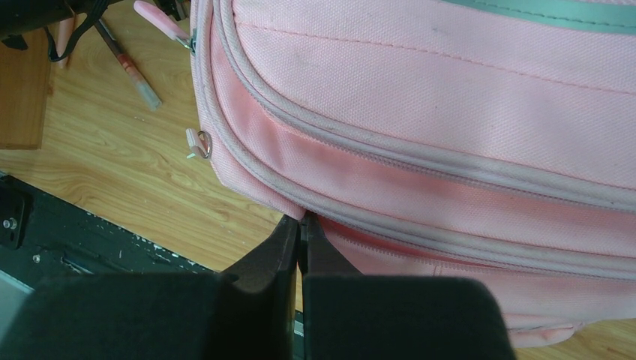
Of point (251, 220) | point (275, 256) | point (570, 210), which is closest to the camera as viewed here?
point (275, 256)

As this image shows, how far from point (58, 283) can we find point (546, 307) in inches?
7.03

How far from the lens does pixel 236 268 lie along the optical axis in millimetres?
82

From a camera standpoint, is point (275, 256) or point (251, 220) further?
point (251, 220)

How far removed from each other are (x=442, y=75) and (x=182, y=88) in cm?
26.9

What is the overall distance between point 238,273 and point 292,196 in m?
0.048

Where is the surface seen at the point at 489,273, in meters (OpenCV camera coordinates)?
(0.073, 0.040, 0.135)

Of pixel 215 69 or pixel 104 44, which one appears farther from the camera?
pixel 104 44

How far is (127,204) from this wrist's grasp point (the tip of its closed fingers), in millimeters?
270

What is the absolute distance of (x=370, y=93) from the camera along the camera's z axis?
0.111m

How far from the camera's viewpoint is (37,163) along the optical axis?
1.222 ft

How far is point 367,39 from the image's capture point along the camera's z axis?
0.364 feet

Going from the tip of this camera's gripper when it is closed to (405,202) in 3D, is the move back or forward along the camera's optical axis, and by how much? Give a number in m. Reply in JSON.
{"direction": "back", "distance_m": 0.031}

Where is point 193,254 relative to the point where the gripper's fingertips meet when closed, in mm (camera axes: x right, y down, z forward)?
(-115, 56, 170)

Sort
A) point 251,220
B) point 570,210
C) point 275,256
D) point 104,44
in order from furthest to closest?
point 104,44, point 251,220, point 570,210, point 275,256

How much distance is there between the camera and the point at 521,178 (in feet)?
0.349

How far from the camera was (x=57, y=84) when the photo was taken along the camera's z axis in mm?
356

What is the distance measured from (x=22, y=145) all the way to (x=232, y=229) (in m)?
0.264

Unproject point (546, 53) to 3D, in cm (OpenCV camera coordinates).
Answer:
(7.5, -4.1, 10.4)

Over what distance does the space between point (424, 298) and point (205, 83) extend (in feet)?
0.387

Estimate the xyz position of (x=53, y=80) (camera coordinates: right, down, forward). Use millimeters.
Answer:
(-293, -109, 357)

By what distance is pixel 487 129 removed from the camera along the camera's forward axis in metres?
0.107

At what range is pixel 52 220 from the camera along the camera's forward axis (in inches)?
14.61

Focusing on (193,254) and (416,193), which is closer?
(416,193)

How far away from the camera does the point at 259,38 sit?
11.8cm

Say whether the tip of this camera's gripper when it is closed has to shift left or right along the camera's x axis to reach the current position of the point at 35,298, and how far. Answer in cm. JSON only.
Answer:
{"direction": "left", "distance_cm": 2.2}

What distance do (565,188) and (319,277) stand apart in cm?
10.9
